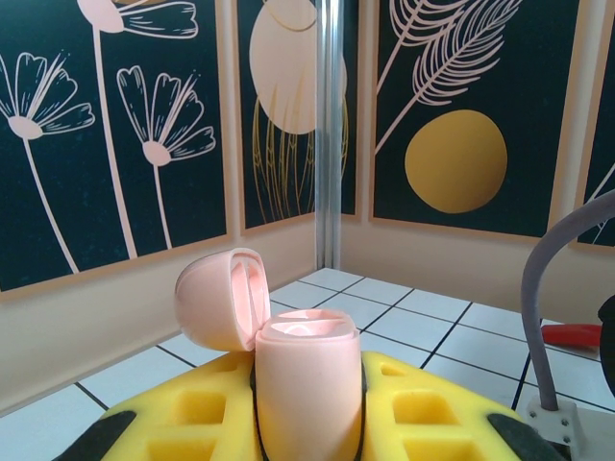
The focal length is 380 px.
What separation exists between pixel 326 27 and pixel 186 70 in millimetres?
347

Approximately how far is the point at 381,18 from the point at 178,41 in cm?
38.7

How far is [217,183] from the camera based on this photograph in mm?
600

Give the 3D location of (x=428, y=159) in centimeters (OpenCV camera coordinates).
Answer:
(22.5, -13.4, 69.6)

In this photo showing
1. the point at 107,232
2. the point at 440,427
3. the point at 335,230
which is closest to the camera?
the point at 440,427

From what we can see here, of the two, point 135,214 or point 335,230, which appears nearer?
point 135,214

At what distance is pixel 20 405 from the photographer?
1.319ft

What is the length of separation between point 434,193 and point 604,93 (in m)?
0.28

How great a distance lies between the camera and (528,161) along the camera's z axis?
0.60m

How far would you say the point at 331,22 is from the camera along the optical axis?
2.423 ft

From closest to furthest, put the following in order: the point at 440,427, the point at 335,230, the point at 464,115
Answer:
1. the point at 440,427
2. the point at 464,115
3. the point at 335,230

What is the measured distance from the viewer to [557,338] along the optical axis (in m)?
0.50

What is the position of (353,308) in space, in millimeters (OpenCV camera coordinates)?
(76, 122, 608)

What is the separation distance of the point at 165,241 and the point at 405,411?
51.6 cm

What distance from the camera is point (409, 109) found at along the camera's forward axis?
0.70 metres

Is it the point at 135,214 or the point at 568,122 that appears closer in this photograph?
the point at 135,214

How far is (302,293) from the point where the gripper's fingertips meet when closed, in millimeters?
581

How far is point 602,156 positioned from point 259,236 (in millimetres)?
548

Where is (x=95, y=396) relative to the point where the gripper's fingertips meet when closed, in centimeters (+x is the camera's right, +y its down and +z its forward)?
(-22.4, 13.9, 30.5)

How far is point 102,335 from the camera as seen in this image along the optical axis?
0.48 metres

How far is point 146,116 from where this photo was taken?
0.49m

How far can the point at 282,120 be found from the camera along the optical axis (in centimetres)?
70.2

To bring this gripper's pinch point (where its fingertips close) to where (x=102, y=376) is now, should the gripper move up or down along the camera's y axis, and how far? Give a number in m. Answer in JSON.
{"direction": "down", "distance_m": 0.131}

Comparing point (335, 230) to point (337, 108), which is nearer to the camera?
point (337, 108)

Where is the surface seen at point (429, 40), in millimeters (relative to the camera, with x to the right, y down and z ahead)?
(214, -333, 655)

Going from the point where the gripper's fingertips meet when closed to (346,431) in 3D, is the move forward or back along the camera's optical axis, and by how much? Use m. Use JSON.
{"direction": "back", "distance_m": 0.029}

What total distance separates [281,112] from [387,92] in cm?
20.7
